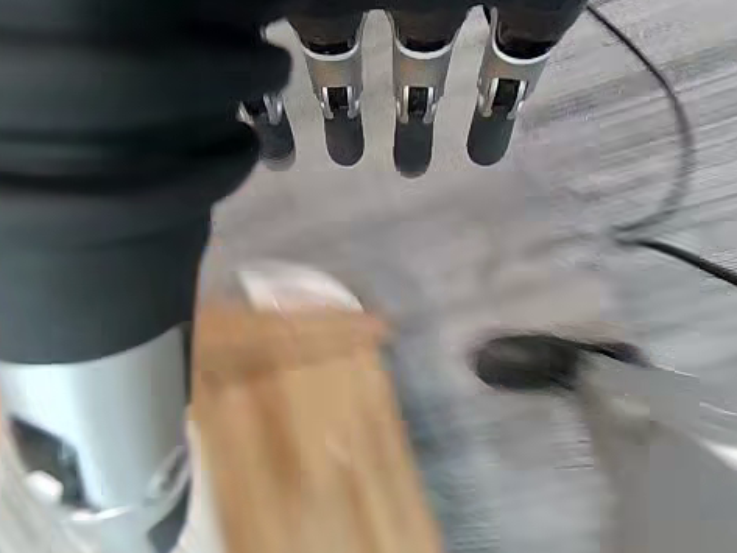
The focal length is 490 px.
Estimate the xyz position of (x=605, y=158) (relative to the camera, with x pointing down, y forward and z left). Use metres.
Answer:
(-0.132, 0.543, -0.265)

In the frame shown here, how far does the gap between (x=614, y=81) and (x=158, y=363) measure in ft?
2.006

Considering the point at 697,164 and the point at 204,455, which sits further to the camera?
the point at 697,164

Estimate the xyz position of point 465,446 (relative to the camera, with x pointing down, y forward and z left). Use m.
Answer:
(0.196, 0.569, -0.112)

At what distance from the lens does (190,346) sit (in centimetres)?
7.2

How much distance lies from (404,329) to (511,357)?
5.05 inches

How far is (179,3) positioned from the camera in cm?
4.5

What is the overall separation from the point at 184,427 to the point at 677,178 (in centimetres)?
59.4

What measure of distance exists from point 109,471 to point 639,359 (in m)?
0.571

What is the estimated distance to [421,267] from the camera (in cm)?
58.6

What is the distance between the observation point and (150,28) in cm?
4.4

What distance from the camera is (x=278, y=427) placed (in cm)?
30.2

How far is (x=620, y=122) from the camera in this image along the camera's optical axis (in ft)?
1.773

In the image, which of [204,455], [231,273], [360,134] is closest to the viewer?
[360,134]

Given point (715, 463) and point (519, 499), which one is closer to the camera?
point (715, 463)

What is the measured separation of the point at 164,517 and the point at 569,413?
0.543 metres

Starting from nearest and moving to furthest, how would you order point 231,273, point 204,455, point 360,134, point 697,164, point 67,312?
point 67,312, point 360,134, point 204,455, point 697,164, point 231,273

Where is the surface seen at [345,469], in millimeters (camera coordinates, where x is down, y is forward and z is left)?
(150, 383, 18)

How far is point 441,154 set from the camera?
583mm

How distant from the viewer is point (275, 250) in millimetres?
630

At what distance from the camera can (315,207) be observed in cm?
61.7

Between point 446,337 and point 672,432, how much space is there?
1.081ft

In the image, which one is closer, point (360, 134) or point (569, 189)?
point (360, 134)
